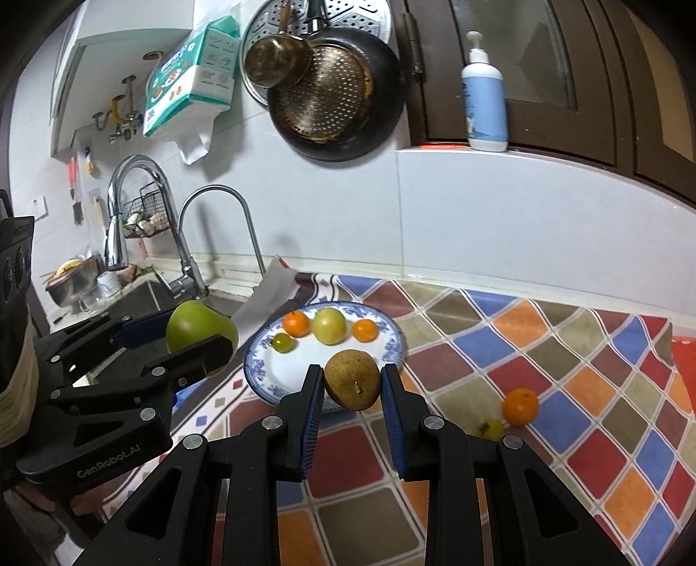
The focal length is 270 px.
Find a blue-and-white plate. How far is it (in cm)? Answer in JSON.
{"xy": [274, 374], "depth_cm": 33.3}
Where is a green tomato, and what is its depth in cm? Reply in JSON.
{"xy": [281, 342], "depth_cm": 36.5}
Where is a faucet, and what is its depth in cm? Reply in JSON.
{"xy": [199, 288], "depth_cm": 59.3}
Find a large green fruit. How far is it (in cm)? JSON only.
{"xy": [194, 321], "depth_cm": 14.0}
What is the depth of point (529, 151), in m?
0.297
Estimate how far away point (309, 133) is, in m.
0.337
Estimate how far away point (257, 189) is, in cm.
48.1
